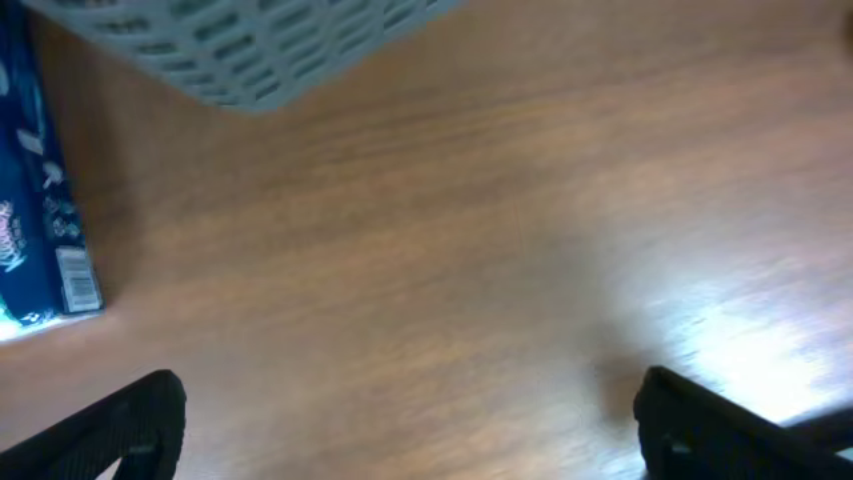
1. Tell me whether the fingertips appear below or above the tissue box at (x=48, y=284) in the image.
In the image, the fingertips are below the tissue box at (x=48, y=284).
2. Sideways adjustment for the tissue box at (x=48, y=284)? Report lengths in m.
Estimate: 0.252 metres left.
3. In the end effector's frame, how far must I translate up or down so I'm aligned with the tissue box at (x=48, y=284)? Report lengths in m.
You'd move 0.079 metres down.
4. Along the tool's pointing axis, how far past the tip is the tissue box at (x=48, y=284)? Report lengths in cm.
17.2 centimetres.
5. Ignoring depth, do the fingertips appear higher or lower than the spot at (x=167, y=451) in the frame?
In the frame, the fingertips appear higher than the spot at (x=167, y=451).
